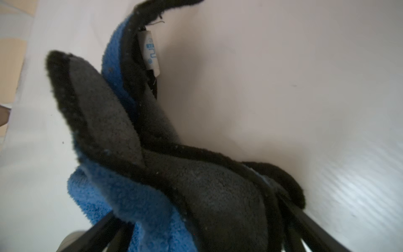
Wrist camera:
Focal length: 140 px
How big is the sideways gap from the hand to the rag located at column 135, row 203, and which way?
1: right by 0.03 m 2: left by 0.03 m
2: left by 0.03 m
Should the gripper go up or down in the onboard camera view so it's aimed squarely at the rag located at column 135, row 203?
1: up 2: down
1: up
